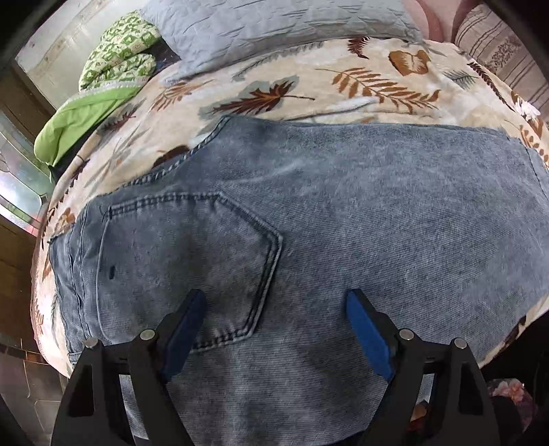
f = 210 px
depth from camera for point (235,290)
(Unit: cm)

11.7 centimeters

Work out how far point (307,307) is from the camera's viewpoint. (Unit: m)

0.108 meters

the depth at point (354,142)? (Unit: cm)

14.9 centimeters

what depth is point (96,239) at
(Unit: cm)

12.1 centimeters

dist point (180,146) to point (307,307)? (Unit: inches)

8.4 inches

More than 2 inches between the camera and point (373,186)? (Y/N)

Y

